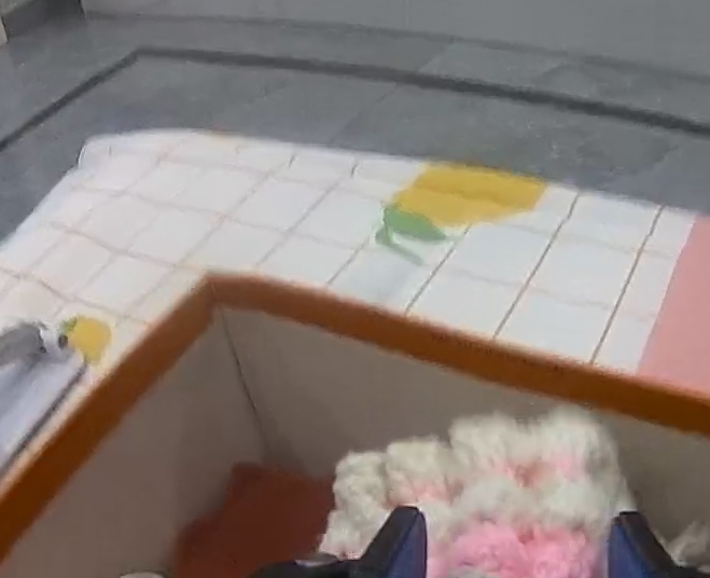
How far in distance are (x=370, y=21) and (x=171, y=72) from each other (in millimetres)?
458

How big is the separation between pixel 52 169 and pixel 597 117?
3.319 ft

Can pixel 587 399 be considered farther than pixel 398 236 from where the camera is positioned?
No

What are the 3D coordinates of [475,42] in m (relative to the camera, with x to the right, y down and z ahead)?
(0.242, -0.526, 1.659)

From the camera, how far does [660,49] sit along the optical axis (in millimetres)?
1446

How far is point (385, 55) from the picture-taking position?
1.67 m

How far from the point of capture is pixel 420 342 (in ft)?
0.70

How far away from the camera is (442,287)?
0.38m

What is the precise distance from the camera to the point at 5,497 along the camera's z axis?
0.18 m

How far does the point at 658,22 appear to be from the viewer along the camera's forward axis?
1.42 metres

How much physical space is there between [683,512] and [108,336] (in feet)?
0.95

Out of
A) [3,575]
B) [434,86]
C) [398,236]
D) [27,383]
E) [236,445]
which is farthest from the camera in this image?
[434,86]

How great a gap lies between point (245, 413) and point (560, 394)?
0.11m

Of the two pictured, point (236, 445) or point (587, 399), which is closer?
point (587, 399)

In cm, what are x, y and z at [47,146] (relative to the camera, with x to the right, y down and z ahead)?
(-63.3, -28.8, 154.6)

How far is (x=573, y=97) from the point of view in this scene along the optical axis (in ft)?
4.66

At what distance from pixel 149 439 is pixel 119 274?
219 mm

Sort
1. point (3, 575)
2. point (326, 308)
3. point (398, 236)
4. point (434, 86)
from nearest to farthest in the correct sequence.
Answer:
point (3, 575)
point (326, 308)
point (398, 236)
point (434, 86)

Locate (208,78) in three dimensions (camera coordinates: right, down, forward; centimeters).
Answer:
(-32.7, -44.8, 168.8)

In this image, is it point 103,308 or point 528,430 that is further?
point 103,308

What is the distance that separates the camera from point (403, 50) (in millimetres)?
1670

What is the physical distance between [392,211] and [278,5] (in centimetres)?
158.1

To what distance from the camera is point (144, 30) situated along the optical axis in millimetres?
2020
